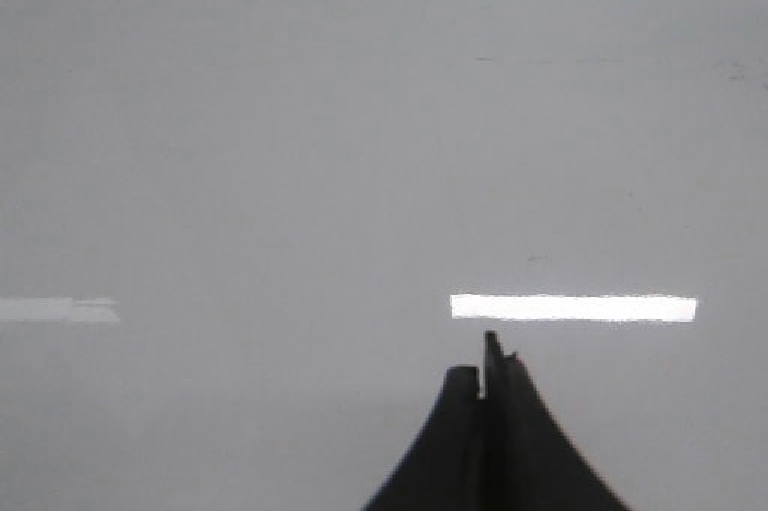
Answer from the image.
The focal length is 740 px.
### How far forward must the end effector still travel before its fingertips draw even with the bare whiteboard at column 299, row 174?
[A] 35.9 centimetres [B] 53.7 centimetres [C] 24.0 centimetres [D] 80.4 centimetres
C

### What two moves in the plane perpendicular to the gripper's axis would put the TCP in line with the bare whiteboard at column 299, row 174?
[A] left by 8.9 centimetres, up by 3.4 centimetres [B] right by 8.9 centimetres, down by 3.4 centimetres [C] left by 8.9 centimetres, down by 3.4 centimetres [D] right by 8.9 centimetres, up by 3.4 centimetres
C

